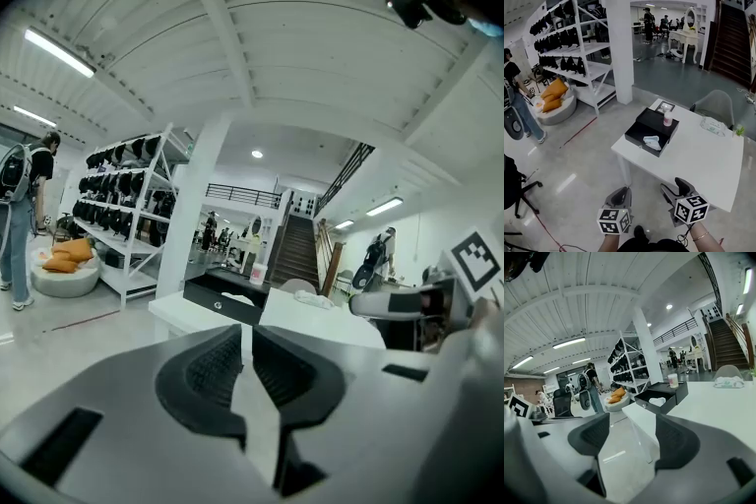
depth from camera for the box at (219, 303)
39 cm
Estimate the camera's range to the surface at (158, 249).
164 cm
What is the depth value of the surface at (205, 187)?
179 cm
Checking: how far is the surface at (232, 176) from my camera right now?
765 cm
